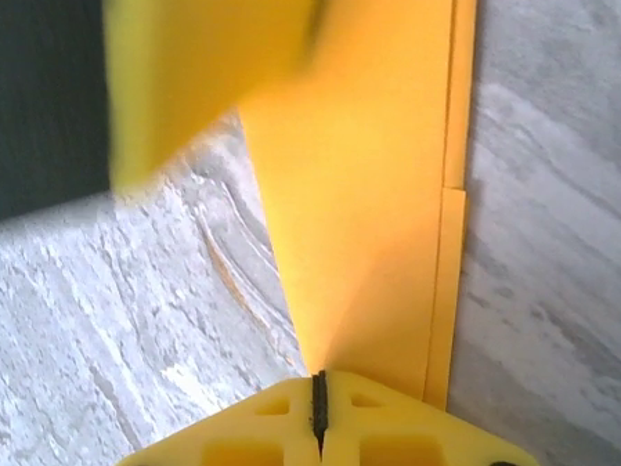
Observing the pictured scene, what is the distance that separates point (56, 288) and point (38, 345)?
22mm

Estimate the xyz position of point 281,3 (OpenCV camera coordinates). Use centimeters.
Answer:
(-0.4, -3.2, 7.3)

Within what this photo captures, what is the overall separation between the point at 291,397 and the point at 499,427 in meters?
0.03

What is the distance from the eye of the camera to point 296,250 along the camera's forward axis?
0.309 ft

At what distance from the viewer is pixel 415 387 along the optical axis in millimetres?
86

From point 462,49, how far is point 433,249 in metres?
0.03

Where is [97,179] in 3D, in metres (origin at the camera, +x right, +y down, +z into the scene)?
(-0.026, -0.007, 0.066)

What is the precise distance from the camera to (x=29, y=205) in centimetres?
6.6

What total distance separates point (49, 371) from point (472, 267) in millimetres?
129

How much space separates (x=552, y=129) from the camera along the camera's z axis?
70mm

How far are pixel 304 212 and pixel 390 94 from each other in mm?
25

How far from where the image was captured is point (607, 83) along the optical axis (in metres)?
0.07

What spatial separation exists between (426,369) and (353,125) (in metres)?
0.04

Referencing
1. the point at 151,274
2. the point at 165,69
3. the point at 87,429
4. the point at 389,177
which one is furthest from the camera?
the point at 87,429

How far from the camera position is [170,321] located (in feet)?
0.40

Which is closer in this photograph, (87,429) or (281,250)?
(281,250)

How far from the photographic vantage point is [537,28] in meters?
0.07

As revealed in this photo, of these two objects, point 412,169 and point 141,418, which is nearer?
point 412,169

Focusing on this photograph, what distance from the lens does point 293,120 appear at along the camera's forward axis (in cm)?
8.9

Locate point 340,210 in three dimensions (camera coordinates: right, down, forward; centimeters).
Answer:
(0.5, -0.4, 8.7)

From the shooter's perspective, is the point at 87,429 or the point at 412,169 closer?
the point at 412,169

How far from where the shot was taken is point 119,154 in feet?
0.21

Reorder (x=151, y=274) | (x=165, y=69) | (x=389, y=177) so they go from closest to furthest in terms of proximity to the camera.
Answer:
(x=165, y=69) → (x=389, y=177) → (x=151, y=274)
